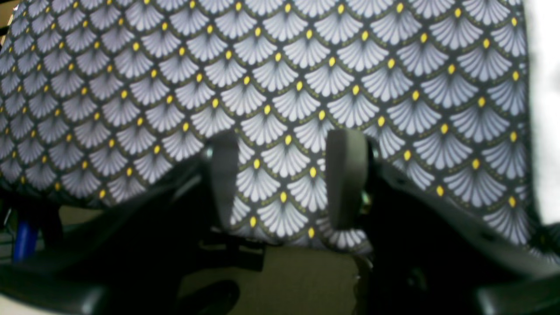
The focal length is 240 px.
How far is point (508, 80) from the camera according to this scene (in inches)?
5.80

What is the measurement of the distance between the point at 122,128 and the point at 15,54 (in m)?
0.143

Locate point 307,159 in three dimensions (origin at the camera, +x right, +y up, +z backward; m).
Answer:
(0.016, 0.001, -0.161)

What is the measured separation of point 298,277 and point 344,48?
34.56 inches

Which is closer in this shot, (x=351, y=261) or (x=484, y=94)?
(x=484, y=94)

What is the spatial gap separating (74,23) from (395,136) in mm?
280

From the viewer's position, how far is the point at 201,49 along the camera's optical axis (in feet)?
0.601

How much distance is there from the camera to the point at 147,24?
191 mm

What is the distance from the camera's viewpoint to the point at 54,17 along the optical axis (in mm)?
208

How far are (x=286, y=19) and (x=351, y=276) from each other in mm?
881

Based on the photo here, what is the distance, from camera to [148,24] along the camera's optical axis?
19.1 centimetres

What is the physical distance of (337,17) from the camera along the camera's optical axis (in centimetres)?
17.0

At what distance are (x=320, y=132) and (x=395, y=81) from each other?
0.198ft

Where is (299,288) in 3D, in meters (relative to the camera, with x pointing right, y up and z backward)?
(0.055, -0.476, -0.874)

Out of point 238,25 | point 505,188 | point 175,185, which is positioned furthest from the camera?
point 238,25

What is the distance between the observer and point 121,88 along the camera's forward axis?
7.39 inches

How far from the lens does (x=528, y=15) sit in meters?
0.150

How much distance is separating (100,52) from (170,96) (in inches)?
3.09

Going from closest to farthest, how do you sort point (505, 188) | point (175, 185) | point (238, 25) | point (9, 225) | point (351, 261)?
point (175, 185)
point (505, 188)
point (238, 25)
point (9, 225)
point (351, 261)

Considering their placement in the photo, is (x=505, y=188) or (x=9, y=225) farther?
(x=9, y=225)

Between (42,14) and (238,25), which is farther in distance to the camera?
(42,14)

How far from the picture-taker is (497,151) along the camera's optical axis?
14.3 centimetres

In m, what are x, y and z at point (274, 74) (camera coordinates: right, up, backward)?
(-0.007, 0.062, -0.172)
